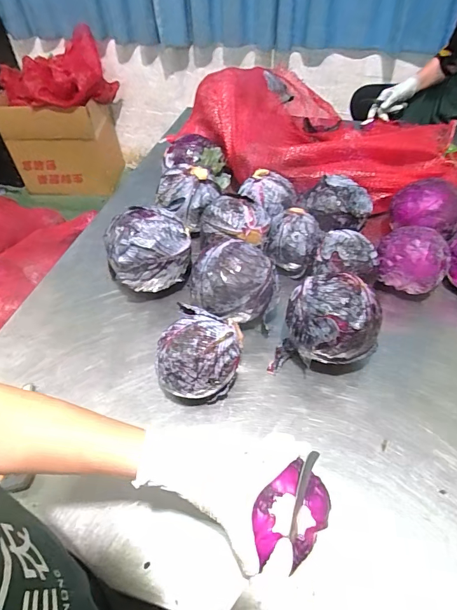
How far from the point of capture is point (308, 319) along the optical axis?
0.55 meters

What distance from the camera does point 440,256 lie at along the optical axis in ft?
2.15

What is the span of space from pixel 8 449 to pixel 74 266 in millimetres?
521

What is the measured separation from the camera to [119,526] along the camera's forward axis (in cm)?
47.0

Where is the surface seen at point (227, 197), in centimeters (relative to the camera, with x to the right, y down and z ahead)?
(-0.1, -20.3, 73.1)

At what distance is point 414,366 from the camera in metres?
0.62

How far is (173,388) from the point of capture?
53.0 cm

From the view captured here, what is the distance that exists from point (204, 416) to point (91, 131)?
1.91 m

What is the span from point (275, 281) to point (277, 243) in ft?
0.44

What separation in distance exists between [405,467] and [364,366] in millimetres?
157

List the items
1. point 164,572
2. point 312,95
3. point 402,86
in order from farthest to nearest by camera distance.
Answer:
point 402,86 > point 312,95 > point 164,572

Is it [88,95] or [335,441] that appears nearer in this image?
[335,441]

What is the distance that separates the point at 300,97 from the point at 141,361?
3.216ft

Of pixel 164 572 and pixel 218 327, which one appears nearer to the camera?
pixel 164 572

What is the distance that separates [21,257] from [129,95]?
143.3 cm

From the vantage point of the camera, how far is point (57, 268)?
79.3cm

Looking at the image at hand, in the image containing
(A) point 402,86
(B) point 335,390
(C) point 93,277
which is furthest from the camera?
(A) point 402,86

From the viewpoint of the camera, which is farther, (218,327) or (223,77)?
(223,77)

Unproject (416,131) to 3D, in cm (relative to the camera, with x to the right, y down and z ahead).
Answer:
(45.3, -41.7, 93.3)

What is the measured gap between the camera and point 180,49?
1.88 meters

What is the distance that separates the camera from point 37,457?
33.7 cm

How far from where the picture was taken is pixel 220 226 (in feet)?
2.28

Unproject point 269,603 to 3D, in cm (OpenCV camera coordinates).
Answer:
(3.4, 24.5, 32.1)
